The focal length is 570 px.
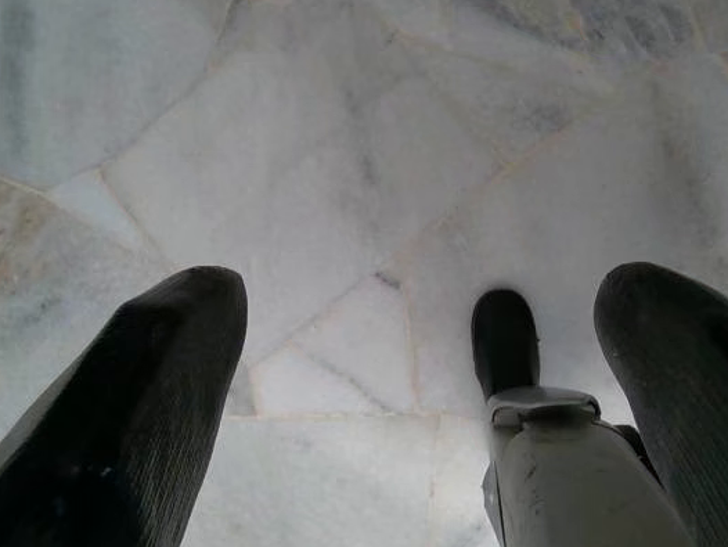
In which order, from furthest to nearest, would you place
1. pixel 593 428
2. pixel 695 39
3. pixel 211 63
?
pixel 211 63
pixel 695 39
pixel 593 428

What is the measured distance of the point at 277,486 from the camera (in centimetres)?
68.4

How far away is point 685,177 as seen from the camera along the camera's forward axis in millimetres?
601

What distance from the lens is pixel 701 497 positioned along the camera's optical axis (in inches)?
2.81

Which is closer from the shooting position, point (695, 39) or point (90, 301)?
point (695, 39)

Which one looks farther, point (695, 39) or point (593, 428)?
point (695, 39)

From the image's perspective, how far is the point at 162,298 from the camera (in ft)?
0.262

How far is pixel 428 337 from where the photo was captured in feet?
2.126

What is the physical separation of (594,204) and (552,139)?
0.282 feet

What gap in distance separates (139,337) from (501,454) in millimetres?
270

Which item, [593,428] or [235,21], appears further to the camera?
[235,21]

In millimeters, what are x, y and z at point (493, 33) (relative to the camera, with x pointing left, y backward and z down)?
(-147, -622, -271)

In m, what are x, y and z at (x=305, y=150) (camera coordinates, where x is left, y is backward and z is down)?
(0.068, -0.660, -0.145)

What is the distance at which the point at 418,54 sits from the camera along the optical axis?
0.635m

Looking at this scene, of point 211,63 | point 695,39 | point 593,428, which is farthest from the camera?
point 211,63

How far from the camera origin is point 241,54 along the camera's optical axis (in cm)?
66.6

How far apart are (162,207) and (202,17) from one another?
0.763 feet

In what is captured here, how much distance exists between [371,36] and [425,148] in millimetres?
145

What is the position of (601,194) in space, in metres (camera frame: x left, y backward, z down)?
(-0.264, -0.614, -0.088)

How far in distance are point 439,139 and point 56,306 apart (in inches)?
20.14

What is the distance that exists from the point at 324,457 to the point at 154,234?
33.5 centimetres

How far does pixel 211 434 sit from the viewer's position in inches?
3.47

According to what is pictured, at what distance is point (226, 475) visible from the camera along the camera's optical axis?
692 mm
